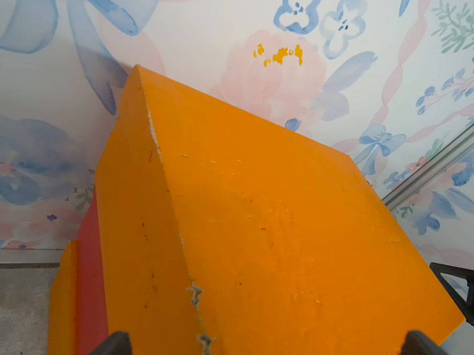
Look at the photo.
Euclidean distance, fingertips → the orange box at column 270, row 282 (centimetres)? Digits only. 6.8
